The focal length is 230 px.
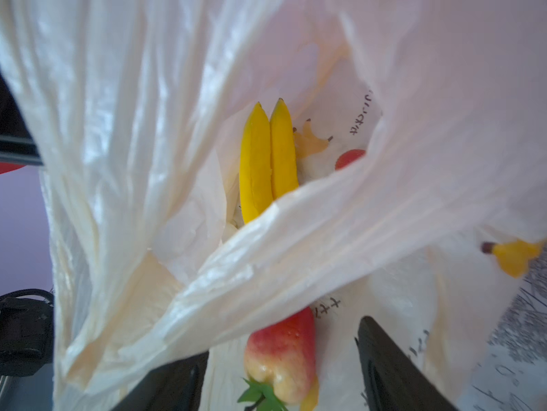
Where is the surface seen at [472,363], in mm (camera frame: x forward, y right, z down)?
(153, 137, 101)

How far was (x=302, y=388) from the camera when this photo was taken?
0.17m

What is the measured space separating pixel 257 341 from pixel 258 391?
3.5cm

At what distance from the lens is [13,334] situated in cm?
34.2

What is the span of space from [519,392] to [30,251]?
88.2 centimetres

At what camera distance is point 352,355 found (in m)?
0.19

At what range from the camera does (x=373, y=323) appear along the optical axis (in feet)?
0.28

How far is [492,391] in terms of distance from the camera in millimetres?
145

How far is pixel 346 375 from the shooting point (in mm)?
193

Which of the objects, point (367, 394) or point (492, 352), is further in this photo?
point (492, 352)

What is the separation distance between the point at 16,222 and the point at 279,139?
67.9 cm

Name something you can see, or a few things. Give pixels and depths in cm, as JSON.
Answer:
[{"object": "small red-and-yellow plastic apple", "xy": [280, 348], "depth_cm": 18.1}]

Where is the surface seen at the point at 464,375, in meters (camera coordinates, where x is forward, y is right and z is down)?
(0.154, 0.131, 0.109)

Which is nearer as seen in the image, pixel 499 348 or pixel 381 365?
pixel 381 365

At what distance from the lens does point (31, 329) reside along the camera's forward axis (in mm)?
352

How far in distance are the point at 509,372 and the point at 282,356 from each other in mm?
149

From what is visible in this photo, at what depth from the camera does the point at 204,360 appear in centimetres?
9.3

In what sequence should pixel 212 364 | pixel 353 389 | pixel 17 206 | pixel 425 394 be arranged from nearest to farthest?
pixel 425 394 → pixel 353 389 → pixel 212 364 → pixel 17 206
